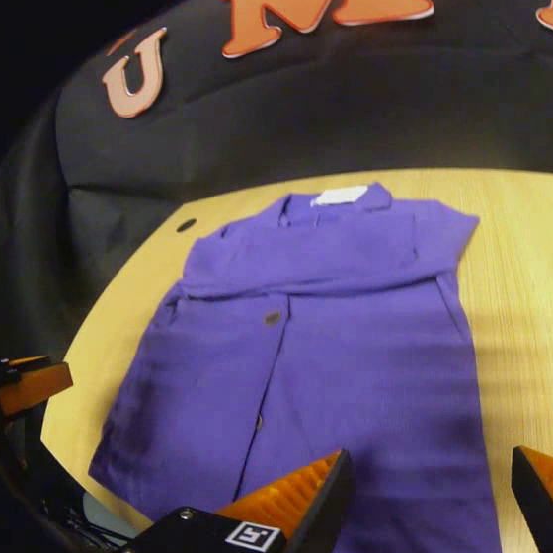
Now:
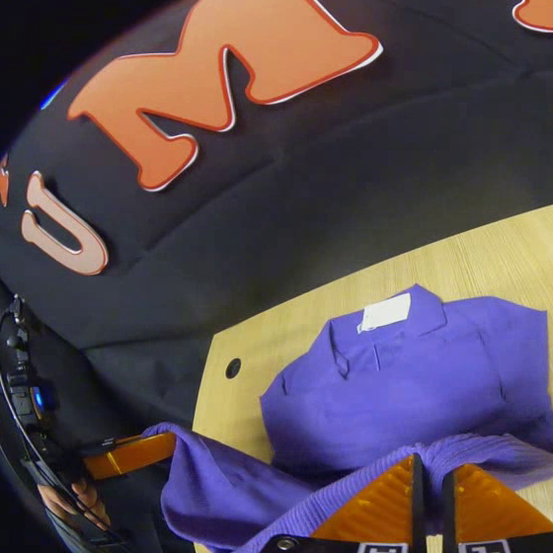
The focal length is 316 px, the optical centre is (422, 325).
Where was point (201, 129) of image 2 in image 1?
[290, 27]
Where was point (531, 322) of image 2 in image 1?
[462, 222]
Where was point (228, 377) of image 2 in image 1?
[177, 232]
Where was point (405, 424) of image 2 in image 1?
[313, 263]
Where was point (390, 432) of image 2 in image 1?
[295, 270]
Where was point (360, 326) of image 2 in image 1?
[315, 201]
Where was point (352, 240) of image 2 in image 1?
[342, 142]
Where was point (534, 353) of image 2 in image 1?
[454, 239]
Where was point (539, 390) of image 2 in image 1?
[448, 258]
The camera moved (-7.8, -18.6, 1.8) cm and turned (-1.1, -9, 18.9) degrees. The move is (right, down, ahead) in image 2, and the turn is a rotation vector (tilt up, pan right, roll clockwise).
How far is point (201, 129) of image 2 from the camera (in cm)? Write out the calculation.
Same point in image 1: (290, 27)
Lens distortion: too large to triangulate
Estimated depth ≈ 21.9 cm
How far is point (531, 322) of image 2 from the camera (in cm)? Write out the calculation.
Same point in image 1: (462, 222)
Lens distortion: too large to triangulate
Estimated depth ≈ 39.4 cm
